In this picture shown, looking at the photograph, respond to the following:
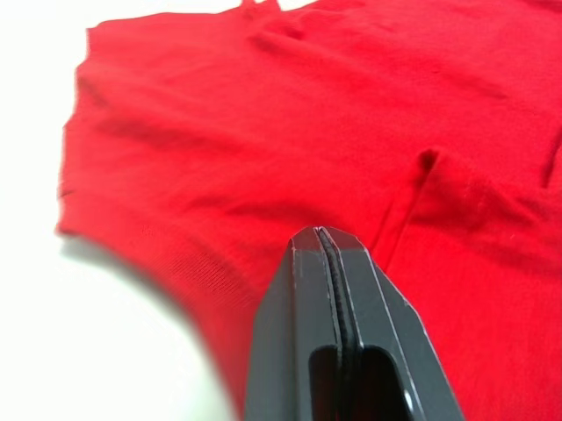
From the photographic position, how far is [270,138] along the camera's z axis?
149 millimetres

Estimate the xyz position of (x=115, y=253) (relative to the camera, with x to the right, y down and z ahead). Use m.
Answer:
(-0.057, 0.015, 0.120)

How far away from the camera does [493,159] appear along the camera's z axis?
0.130 metres

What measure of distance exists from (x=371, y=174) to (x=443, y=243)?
3.5 cm

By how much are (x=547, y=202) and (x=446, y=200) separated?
34 mm

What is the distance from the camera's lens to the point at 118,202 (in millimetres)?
132

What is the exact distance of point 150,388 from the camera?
0.098m

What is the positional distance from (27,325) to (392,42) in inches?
8.64

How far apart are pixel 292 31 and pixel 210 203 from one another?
143mm

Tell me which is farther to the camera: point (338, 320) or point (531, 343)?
point (531, 343)

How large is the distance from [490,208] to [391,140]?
0.045 m

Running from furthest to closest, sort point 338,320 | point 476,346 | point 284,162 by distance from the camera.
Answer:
point 284,162 → point 476,346 → point 338,320

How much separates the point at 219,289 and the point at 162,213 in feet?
0.133

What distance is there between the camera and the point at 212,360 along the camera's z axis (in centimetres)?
9.7

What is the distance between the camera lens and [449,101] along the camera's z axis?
0.159 meters

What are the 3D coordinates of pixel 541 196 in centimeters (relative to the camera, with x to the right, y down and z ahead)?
(8.8, -0.4, 11.3)

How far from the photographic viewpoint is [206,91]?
183 millimetres

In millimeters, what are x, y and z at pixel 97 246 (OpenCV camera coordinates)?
(-66, 14, 125)

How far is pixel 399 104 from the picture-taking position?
15.6 centimetres

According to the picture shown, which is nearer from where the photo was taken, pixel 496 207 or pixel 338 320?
pixel 338 320

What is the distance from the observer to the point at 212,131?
156mm

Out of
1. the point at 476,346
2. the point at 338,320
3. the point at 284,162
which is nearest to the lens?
the point at 338,320

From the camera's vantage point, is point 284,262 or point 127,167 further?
point 127,167
